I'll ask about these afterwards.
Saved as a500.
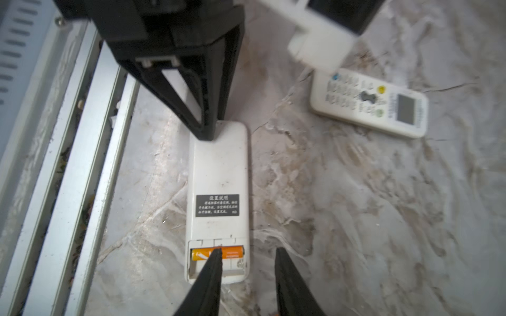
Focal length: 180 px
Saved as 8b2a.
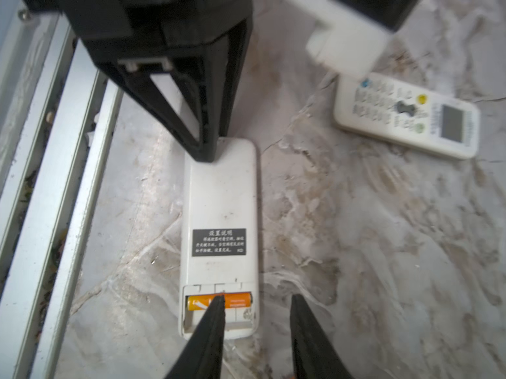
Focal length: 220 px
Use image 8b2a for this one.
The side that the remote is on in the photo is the right.
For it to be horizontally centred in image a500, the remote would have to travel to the left.
